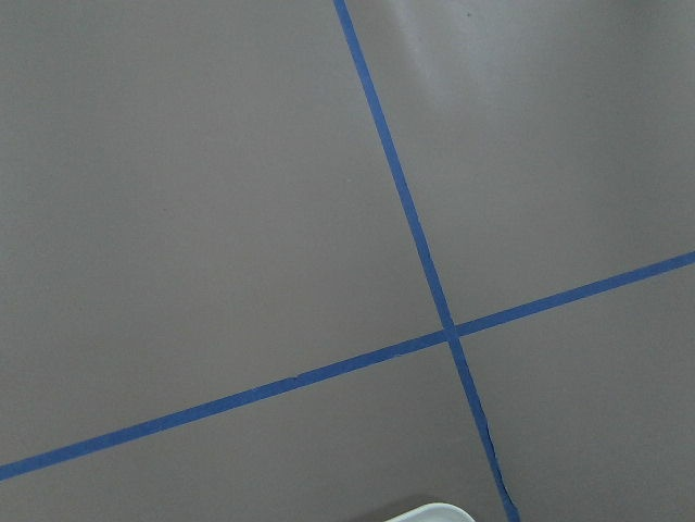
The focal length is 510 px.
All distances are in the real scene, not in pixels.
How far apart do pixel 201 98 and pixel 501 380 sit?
0.352 meters

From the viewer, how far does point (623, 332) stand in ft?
1.429

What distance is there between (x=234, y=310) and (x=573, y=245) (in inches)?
11.82

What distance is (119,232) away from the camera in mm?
414

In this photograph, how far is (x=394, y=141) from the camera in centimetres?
45.3

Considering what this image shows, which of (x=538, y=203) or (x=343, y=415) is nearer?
(x=343, y=415)

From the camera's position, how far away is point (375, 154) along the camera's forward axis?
0.449 meters

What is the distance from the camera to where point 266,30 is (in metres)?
0.465

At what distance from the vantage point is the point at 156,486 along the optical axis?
0.376 metres

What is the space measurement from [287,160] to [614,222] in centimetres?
29.9

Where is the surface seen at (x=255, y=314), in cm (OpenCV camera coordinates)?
(-7.5, 4.1, 41.0)

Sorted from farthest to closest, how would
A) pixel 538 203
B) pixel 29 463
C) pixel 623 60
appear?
pixel 623 60 > pixel 538 203 > pixel 29 463

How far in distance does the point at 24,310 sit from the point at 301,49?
12.66 inches

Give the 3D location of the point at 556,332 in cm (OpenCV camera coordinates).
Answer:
(17.7, 5.8, 43.0)

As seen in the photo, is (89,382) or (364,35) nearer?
(89,382)

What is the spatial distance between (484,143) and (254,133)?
0.208 m

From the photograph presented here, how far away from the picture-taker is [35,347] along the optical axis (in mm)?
389

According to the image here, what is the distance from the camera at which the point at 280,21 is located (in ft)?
1.536

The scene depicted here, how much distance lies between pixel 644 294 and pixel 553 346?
0.326 ft

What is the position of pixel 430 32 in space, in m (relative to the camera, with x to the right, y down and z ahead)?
(0.078, -0.221, 0.481)

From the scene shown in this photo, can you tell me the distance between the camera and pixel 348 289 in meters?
0.421

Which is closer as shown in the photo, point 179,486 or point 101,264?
point 179,486

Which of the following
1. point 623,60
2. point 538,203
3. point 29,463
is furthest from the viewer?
point 623,60
